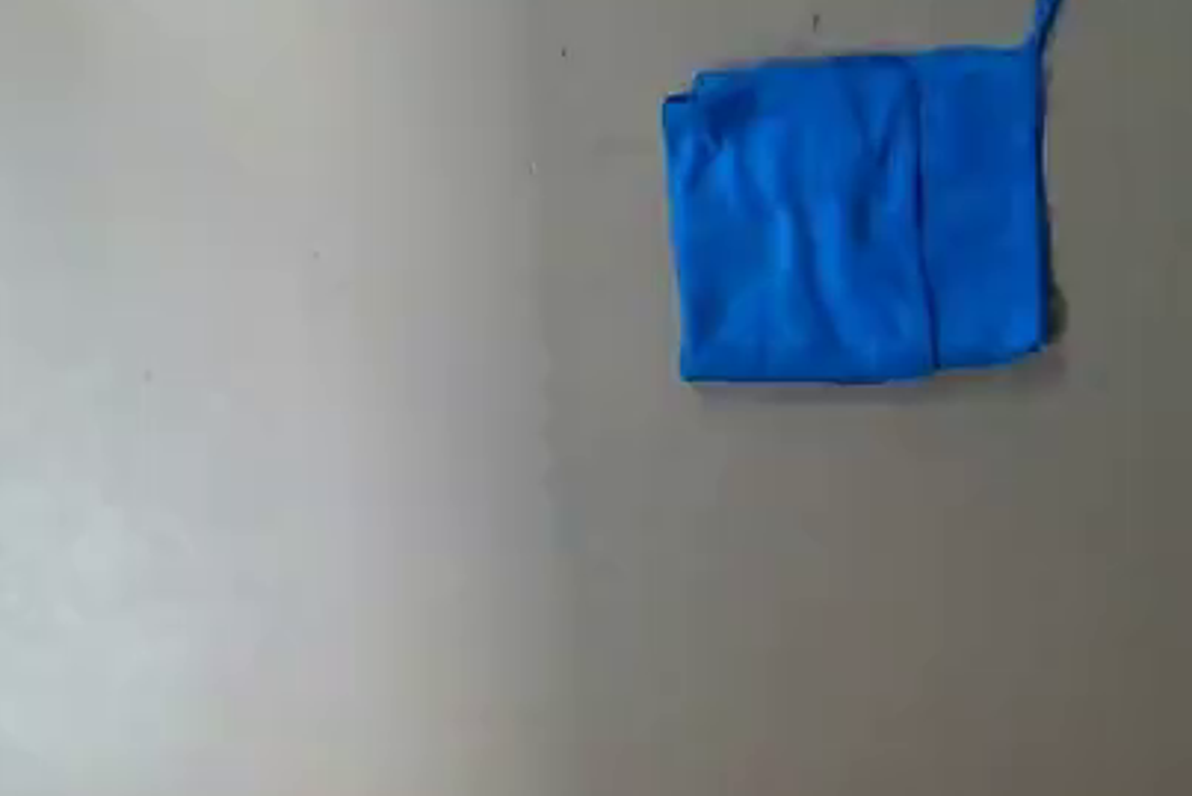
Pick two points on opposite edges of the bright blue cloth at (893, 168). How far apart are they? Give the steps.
Actual size ≈ 16.9 cm
Endpoints: (670, 185), (1039, 157)
Size in the image = √((1039 − 670)² + (185 − 157)²) = 370 px
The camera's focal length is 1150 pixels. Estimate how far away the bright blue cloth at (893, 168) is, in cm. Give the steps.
Distance from the camera = focal length × actual size / size in the image = 1150 × 16.9 / 370 = 52.5 cm
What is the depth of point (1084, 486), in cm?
55.1
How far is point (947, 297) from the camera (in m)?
0.533
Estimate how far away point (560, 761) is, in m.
0.606
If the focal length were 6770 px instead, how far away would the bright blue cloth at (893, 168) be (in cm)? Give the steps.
Distance from the camera = focal length × actual size / size in the image = 6770 × 16.9 / 370 = 309.2 cm
